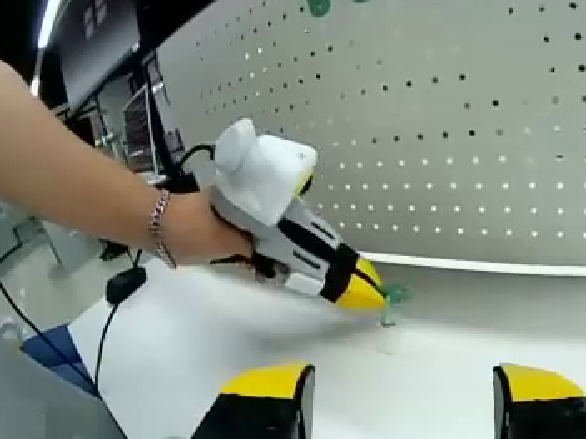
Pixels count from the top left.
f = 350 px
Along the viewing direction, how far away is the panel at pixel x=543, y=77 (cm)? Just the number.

20.7

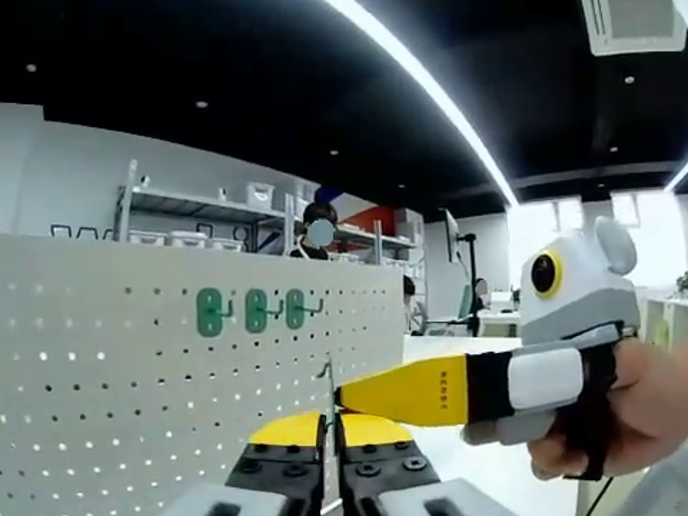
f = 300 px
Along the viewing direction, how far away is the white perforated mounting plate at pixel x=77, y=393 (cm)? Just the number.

14.6

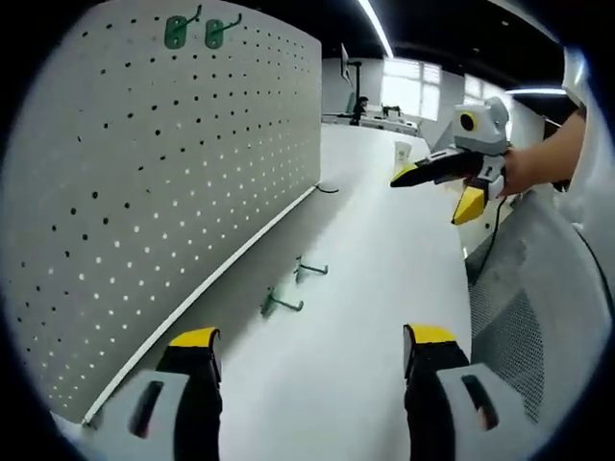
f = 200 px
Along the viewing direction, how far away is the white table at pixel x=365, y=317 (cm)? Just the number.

22.0

